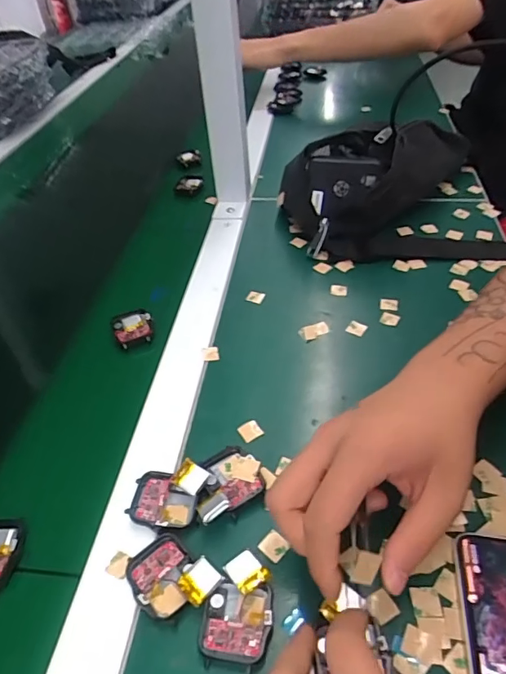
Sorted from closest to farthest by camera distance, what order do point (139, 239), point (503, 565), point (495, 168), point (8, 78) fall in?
point (503, 565) → point (139, 239) → point (8, 78) → point (495, 168)

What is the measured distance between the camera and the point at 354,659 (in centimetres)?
20.6

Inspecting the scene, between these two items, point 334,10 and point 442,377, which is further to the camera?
point 334,10

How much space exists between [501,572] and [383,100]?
0.997m

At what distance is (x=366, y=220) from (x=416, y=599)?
37.8 centimetres

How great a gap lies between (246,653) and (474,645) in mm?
121

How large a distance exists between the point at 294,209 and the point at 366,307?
0.550 feet

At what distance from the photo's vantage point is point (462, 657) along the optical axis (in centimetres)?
25.2

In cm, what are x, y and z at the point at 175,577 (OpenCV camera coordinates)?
(-4.6, 14.3, 28.3)

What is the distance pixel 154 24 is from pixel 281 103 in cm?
102.9

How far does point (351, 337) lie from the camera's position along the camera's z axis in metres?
0.436

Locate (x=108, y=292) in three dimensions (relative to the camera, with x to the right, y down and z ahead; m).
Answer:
(-0.190, -0.059, 0.628)

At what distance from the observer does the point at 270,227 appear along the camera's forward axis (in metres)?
0.599

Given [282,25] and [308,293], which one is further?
[282,25]

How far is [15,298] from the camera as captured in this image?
883 mm

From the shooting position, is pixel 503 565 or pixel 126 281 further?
pixel 126 281

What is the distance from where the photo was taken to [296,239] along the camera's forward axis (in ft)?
1.818

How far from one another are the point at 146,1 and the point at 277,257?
1672 millimetres

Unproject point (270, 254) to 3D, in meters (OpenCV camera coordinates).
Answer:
(0.020, -0.095, 0.546)

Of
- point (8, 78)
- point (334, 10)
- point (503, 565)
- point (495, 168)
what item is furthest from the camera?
point (334, 10)

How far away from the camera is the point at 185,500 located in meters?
0.322

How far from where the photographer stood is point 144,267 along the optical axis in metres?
0.613

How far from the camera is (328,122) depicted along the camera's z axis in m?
0.931
